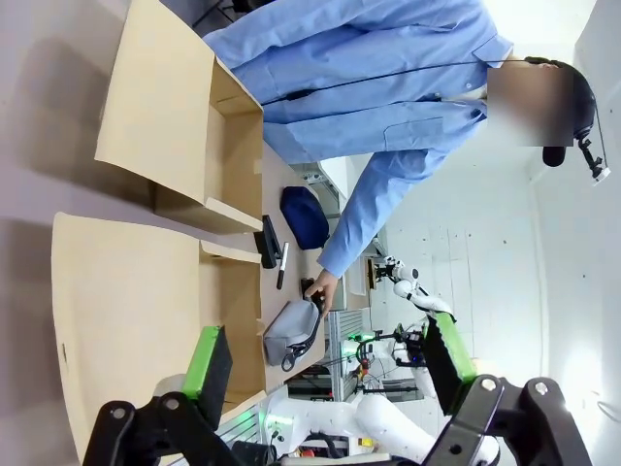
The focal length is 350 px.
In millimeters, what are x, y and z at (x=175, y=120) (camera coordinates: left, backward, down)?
(157, -373, -136)

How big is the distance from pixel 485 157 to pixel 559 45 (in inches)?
69.71

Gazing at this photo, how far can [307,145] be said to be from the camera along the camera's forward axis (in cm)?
89.2

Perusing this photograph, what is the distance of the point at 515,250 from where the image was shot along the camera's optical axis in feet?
11.504

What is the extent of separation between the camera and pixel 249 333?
580mm

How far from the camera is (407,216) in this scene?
3954mm

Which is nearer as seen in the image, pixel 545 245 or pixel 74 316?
pixel 74 316

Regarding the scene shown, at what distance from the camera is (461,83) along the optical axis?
68.1 centimetres

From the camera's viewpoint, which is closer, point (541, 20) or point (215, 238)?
point (215, 238)

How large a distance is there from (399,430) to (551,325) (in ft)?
10.802

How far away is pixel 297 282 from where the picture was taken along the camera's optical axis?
39.27 inches

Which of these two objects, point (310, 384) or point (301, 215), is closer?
point (301, 215)

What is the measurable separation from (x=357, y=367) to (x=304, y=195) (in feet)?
5.444

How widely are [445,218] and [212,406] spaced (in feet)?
13.249

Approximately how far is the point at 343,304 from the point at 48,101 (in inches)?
76.32

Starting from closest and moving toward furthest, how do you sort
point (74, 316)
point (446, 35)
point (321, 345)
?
point (74, 316)
point (446, 35)
point (321, 345)

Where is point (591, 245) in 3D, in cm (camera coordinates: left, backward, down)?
(-247.1, -239.4, 6.1)

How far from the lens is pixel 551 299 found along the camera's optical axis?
314.0 cm

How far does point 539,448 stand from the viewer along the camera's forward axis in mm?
70

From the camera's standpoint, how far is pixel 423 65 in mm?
664

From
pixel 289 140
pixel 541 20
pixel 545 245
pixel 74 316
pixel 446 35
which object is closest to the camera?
pixel 74 316

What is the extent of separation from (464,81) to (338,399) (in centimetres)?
191.1

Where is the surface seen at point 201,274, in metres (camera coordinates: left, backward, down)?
(0.177, -0.551, 0.058)
